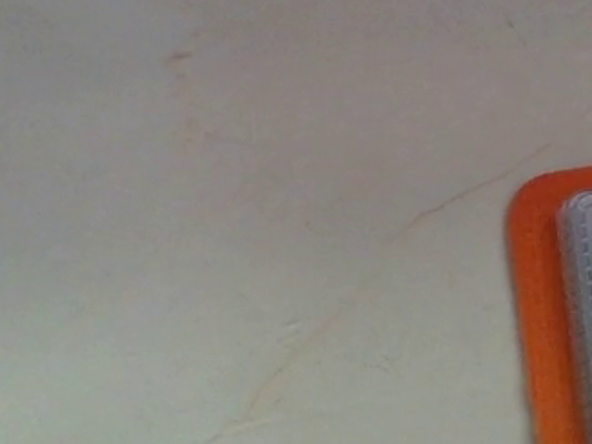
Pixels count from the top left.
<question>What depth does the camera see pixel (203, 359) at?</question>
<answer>around 11.4 cm</answer>
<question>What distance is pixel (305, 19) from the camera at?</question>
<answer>around 11.4 cm</answer>
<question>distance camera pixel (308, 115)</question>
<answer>around 11.4 cm</answer>
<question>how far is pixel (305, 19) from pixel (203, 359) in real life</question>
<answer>around 5.6 cm</answer>
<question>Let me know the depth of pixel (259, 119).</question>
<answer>around 11.5 cm</answer>
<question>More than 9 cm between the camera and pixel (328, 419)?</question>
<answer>yes</answer>
